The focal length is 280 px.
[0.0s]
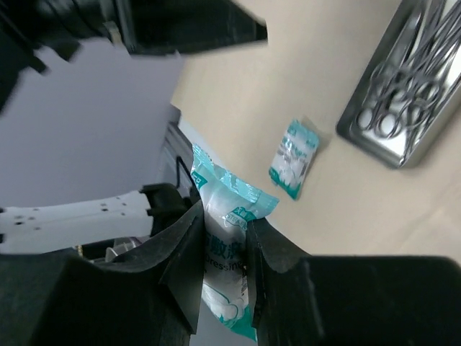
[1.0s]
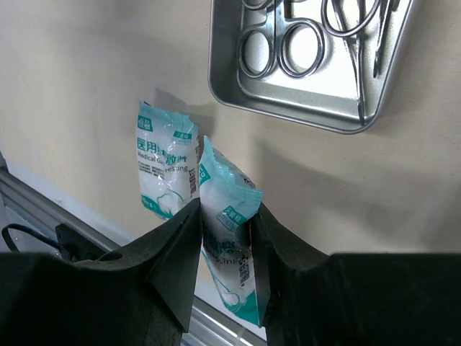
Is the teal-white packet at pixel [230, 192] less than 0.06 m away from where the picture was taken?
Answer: no
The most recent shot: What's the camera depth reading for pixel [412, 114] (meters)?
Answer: ~0.129 m
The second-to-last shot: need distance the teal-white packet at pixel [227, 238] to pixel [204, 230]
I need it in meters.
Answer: ~0.012 m
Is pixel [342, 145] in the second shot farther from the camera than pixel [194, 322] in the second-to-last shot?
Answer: yes
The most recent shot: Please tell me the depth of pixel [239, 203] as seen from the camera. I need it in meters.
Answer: ~0.126 m
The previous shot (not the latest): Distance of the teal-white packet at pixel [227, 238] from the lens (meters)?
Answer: ~0.122 m
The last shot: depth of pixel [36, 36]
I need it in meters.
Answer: ~0.281 m
